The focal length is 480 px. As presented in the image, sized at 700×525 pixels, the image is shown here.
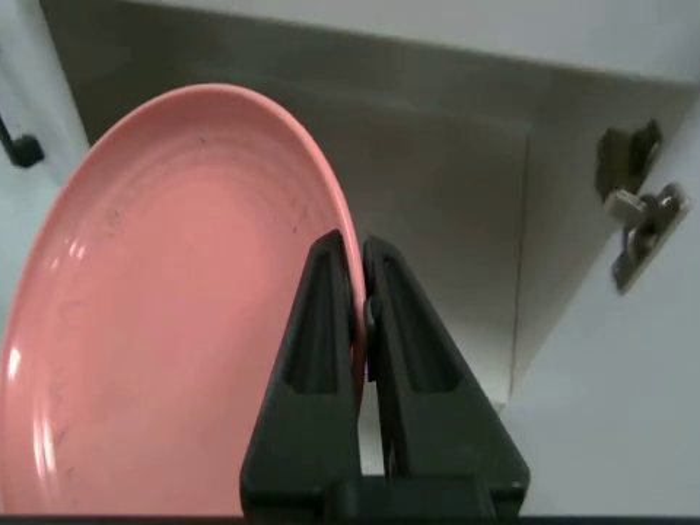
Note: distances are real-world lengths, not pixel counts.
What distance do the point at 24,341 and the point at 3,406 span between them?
24 millimetres

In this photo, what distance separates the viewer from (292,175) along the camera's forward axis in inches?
5.63

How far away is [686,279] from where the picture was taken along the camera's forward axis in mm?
222

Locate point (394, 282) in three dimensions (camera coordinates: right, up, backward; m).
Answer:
(0.010, -0.004, -0.105)

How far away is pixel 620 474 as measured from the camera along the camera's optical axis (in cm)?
25.1

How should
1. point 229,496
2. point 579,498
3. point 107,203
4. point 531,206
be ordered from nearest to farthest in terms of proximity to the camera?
point 229,496, point 107,203, point 579,498, point 531,206

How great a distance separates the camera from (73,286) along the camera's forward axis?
18.4 centimetres

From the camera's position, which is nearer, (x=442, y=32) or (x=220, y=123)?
(x=220, y=123)

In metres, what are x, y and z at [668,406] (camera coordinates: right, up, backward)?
(0.143, -0.065, -0.222)

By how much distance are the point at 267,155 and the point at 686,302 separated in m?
0.195

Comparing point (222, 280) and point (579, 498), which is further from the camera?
point (579, 498)

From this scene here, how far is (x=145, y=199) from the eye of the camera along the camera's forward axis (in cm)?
17.7

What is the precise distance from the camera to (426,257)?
0.523m

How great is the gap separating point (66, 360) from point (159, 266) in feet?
0.182

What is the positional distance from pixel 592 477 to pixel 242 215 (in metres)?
0.250

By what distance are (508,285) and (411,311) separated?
1.416 feet

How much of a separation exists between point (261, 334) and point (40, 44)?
276 mm

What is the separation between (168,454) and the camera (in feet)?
0.490

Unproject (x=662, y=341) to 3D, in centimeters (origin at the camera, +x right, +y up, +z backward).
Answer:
(14.7, -3.8, -23.2)

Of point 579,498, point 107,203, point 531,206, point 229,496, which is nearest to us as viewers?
point 229,496

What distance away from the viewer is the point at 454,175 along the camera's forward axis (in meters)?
0.626

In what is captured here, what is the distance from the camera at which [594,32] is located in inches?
7.84
